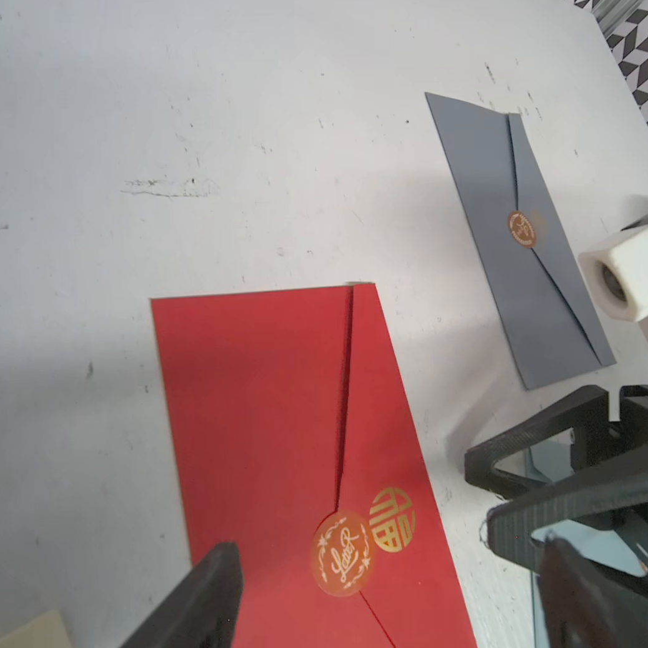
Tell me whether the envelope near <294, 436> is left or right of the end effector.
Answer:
left
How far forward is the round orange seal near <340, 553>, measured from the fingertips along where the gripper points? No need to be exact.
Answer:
2 in
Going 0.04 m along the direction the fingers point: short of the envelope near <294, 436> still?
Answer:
yes
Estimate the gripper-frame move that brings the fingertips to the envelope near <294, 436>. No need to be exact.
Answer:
left by 1 in; down by 2 in; forward by 3 in
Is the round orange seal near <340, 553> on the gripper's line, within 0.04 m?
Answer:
no
